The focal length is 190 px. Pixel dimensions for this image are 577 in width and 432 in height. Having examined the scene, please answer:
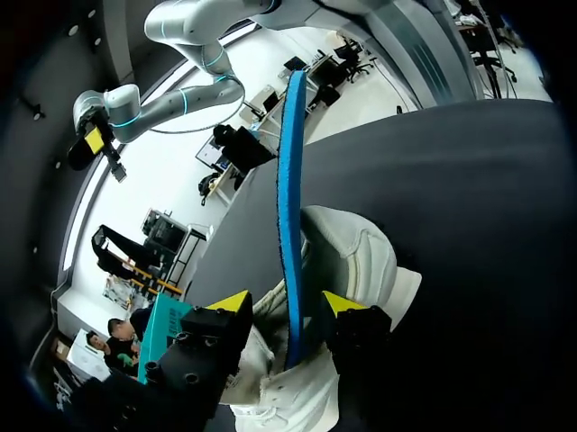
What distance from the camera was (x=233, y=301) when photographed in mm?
98

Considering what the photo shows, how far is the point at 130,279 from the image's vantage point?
5.699 feet

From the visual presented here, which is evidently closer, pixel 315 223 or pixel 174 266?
pixel 315 223

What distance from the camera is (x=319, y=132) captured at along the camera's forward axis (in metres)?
2.619

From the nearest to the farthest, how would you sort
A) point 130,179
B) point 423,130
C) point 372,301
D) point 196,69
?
point 372,301 < point 423,130 < point 130,179 < point 196,69

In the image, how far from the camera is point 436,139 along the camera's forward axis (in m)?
0.187

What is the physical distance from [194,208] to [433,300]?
306.6cm

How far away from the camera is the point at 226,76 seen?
1.656ft

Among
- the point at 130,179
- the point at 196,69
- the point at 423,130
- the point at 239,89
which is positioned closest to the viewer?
the point at 423,130

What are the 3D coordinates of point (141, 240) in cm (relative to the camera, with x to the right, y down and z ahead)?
(-227.8, 31.4, 232.9)

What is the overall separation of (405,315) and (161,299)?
65.9 centimetres

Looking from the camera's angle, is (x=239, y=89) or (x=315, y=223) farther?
(x=239, y=89)

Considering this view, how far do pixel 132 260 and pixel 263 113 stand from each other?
2979 mm

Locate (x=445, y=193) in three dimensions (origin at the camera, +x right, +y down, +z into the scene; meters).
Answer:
(0.174, -0.029, 0.154)

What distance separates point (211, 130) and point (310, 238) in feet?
10.638

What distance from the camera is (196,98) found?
18.67 inches

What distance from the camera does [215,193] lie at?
2.712 m

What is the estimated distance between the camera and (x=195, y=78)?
2405 millimetres

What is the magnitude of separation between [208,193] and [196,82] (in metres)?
2.101

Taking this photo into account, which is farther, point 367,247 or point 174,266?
point 174,266

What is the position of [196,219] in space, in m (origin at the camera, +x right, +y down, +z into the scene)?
(-1.428, -0.024, 2.761)

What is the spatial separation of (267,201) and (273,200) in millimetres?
40

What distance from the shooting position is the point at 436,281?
0.125 metres
